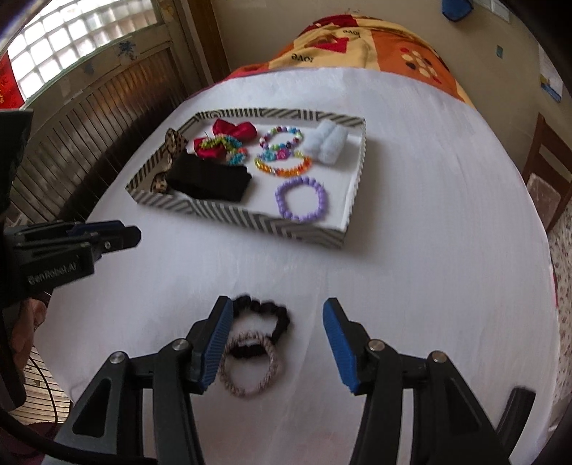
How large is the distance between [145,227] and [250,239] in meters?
0.17

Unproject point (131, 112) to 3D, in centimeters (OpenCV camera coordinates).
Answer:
(-41.6, -34.1, 43.3)

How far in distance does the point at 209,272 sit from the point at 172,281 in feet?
0.15

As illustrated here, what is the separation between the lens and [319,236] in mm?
212

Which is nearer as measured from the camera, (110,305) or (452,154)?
(110,305)

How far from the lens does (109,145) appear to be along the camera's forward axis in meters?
0.40

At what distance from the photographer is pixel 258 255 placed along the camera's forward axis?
229 mm

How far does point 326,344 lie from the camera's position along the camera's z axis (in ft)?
0.57

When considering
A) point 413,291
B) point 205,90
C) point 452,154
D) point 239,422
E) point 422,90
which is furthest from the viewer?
point 205,90

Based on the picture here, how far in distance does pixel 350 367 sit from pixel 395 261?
16.9cm

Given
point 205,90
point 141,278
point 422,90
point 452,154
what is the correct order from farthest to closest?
point 205,90 > point 422,90 > point 452,154 > point 141,278

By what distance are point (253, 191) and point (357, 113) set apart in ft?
0.83

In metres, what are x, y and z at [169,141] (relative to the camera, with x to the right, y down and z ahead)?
(-0.190, -0.152, 0.307)

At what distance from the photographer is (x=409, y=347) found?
0.529 ft

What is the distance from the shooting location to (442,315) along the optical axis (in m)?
0.17

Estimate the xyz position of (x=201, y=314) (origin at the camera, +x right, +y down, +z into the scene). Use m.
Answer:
(-0.083, 0.081, 0.199)

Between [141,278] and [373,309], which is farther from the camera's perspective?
[141,278]

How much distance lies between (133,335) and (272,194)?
24.0 cm

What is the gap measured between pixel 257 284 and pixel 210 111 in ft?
1.17

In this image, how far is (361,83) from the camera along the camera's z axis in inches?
14.12

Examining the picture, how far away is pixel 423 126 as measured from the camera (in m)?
0.33

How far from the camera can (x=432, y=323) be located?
16.9 cm

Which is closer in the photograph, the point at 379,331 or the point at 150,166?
the point at 379,331
